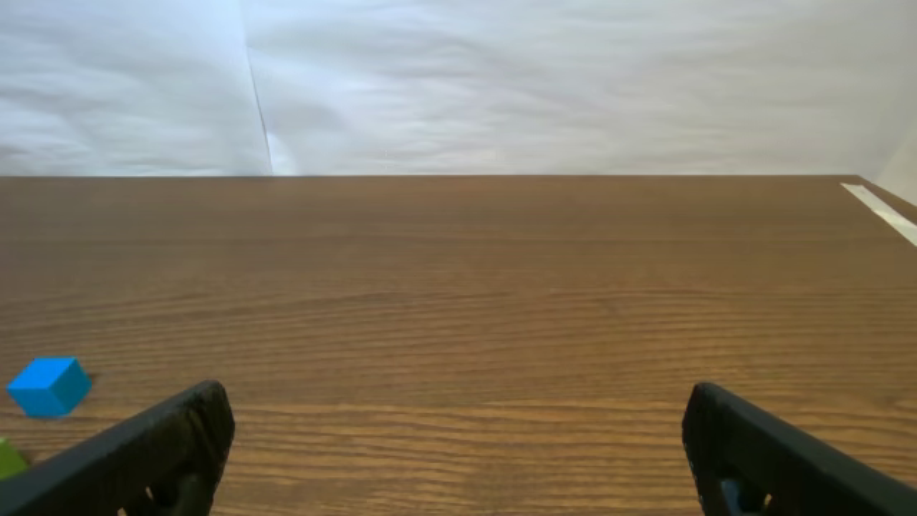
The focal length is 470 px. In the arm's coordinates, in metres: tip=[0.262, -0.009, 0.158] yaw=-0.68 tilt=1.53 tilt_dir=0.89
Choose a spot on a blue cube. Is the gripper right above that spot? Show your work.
Blue cube: pixel (49, 387)
Going straight down, the gripper lands: below the picture
Gap right in the picture ≈ -0.256 m
Gap up in the picture ≈ 0.137 m
Picture right, in the arm's axes = (cos(yaw), sin(yaw)) = (cos(-0.68), sin(-0.68)) = (0.778, -0.629)
Picture up, in the arm's axes = (-sin(yaw), cos(yaw)) = (0.629, 0.778)
Move = gap right × picture right + gap up × picture up = -0.256 × (0.778, -0.629) + 0.137 × (0.629, 0.778) = (-0.113, 0.268) m
New position = tip + move = (0.262, -0.009) + (-0.113, 0.268) = (0.149, 0.259) m
Distance to move = √((-0.113)² + 0.268²) = 0.291 m
Lined up (within 0.02 m)? 0.291 ≥ 0.02, so no
